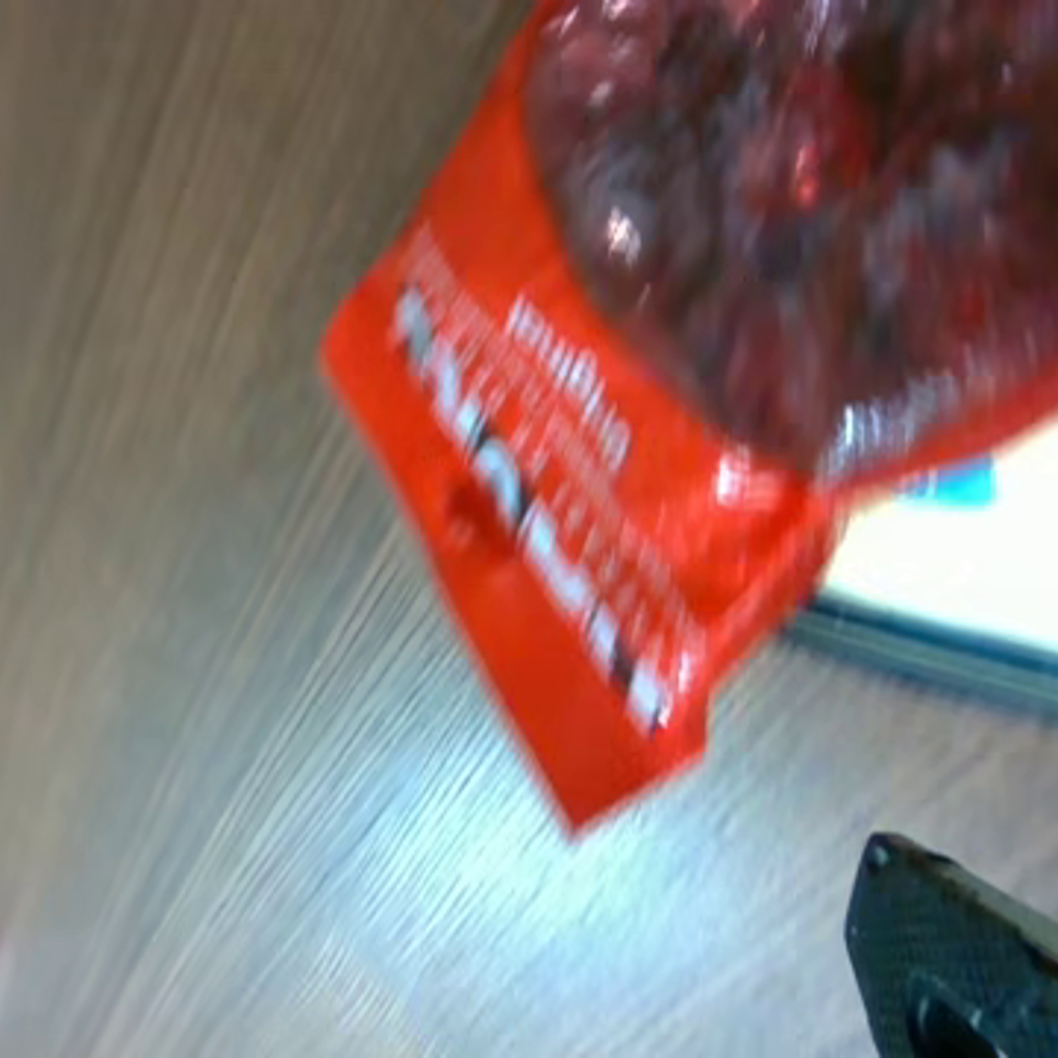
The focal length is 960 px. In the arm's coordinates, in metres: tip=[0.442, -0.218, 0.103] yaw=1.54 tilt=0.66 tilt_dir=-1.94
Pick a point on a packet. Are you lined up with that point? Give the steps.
Packet: pixel (815, 230)
Going straight down, the gripper lands at: (664, 678)
Error right in the picture ≈ 0.020 m
Error up in the picture ≈ 0.064 m
Picture right, in the arm's axes = (cos(yaw), sin(yaw)) = (cos(1.54), sin(1.54)) = (0.031, 1.000)
Picture up, in the arm's axes = (-sin(yaw), cos(yaw)) = (-1.000, 0.031)
Move = error right * picture right + error up * picture up = 0.020 * (0.031, 1.000) + 0.064 * (-1.000, 0.031) = (-0.063, 0.022) m
Target = tip + move = (0.442, -0.218) + (-0.063, 0.022) = (0.379, -0.196) m
Length of the move = sqrt((-0.063)^2 + 0.022^2) = 0.067 m
Lined up (within 0.02 m)? 0.067 >= 0.02, so no
